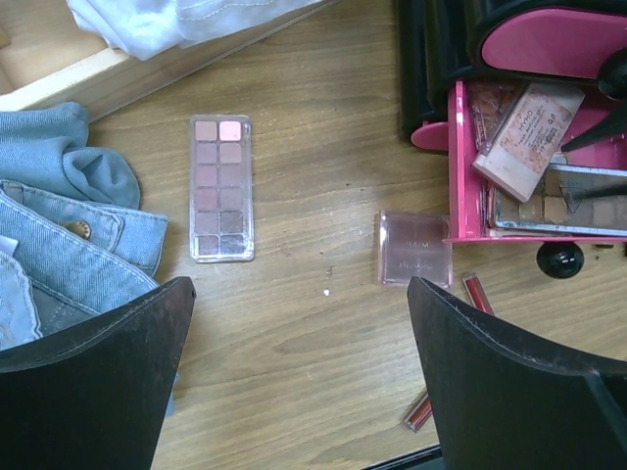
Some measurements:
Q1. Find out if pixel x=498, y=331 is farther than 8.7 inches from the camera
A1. no

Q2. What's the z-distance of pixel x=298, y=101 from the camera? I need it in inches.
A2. roughly 14.3 inches

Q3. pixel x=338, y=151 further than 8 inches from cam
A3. yes

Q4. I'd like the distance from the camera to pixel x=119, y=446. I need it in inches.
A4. roughly 3.7 inches

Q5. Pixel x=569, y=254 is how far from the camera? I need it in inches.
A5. roughly 10.8 inches

